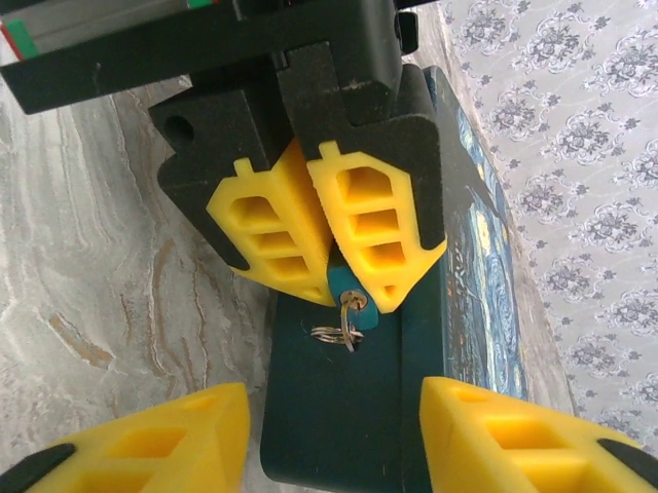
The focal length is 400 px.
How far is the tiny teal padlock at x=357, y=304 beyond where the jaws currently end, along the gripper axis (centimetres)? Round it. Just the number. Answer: 3
